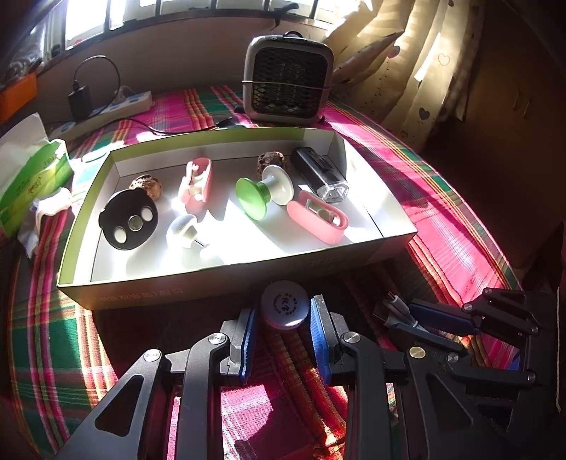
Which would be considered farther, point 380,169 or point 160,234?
point 380,169

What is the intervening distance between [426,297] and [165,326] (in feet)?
0.627

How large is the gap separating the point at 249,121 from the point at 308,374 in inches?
11.96

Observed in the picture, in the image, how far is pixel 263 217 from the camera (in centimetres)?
15.2

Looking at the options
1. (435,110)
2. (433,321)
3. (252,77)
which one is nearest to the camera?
(433,321)

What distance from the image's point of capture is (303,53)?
0.644 feet

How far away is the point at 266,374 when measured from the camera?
0.340ft

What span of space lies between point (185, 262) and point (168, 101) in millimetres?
385

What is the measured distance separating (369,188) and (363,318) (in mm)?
115

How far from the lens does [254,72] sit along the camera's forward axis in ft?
0.710

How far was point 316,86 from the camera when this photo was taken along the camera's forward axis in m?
0.232

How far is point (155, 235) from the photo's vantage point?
14.3 cm

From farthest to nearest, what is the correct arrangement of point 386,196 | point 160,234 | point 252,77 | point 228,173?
point 252,77 > point 228,173 > point 386,196 > point 160,234

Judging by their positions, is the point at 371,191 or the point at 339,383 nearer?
the point at 339,383

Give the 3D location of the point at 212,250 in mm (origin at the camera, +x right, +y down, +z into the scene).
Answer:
(-48, 7, 144)

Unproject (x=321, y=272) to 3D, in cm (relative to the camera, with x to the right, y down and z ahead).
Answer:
(2.5, 2.1, 13.9)

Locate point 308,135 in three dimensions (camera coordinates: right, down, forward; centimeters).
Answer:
(2.8, -11.1, 21.1)

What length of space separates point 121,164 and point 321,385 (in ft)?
0.814

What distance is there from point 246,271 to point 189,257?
0.054 metres

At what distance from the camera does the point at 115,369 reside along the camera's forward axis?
0.085 metres

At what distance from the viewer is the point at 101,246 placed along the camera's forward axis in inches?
4.94

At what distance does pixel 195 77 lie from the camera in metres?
0.405

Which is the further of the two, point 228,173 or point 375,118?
point 375,118
